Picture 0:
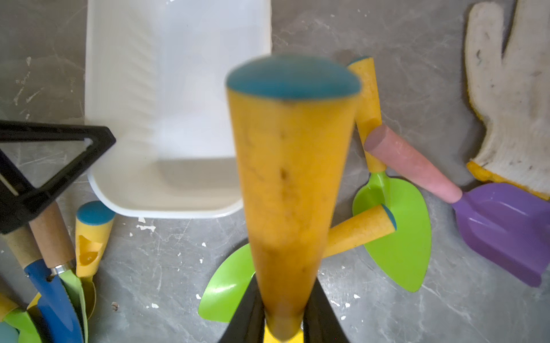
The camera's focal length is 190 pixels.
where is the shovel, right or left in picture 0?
Right.
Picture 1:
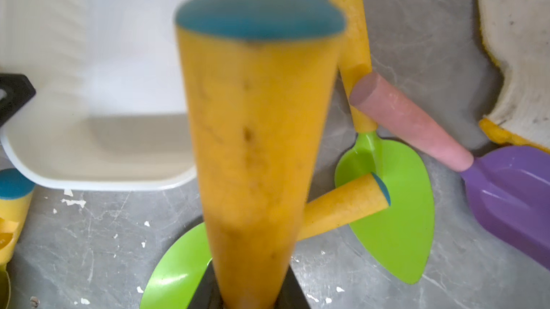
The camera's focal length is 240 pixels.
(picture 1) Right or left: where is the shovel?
Right.
